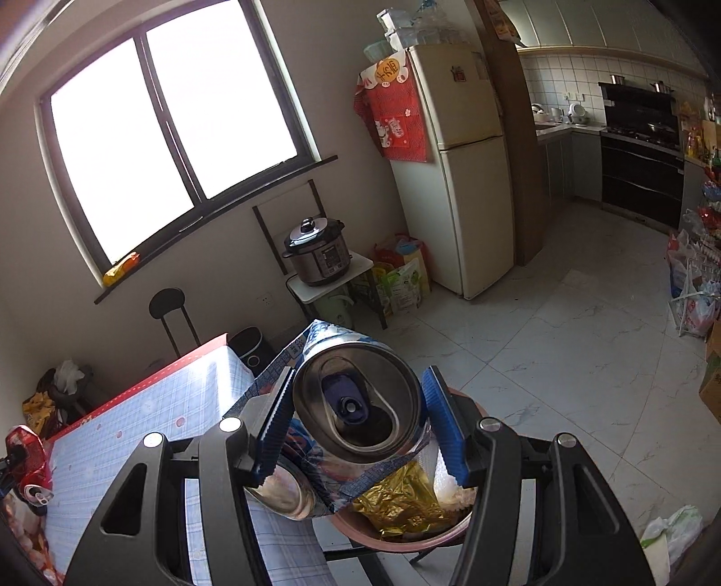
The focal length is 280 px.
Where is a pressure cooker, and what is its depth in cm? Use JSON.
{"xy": [316, 249], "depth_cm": 117.4}
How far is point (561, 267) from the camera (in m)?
1.476
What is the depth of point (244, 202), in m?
1.290
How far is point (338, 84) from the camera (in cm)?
121.8
